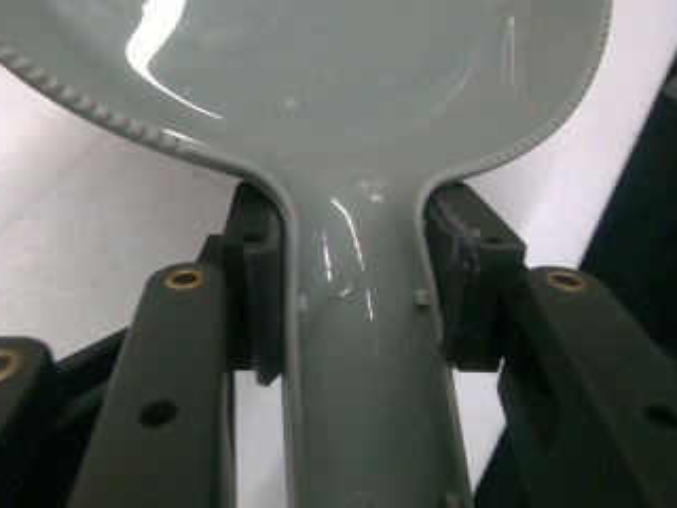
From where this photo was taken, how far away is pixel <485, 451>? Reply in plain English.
In camera coordinates, pixel <485, 451> has a depth of 16.7 cm.
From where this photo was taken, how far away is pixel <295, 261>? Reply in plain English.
In camera coordinates, pixel <295, 261> has a depth of 8.6 cm.
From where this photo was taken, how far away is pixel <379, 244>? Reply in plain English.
In camera coordinates, pixel <379, 244> has a depth of 9.0 cm.
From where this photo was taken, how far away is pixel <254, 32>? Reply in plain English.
In camera coordinates, pixel <254, 32> has a depth of 11.2 cm.
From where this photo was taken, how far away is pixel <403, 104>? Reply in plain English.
In camera coordinates, pixel <403, 104> has a depth of 11.6 cm.
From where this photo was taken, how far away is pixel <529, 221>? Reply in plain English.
In camera coordinates, pixel <529, 221> has a depth of 20.5 cm.
